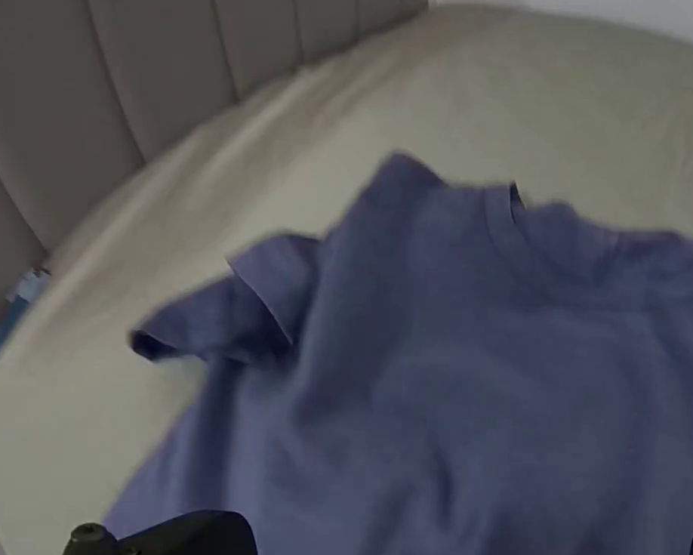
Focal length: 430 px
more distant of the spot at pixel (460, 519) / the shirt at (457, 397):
the shirt at (457, 397)
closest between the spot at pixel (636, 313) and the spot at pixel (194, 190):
the spot at pixel (636, 313)
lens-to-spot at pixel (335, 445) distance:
199 mm
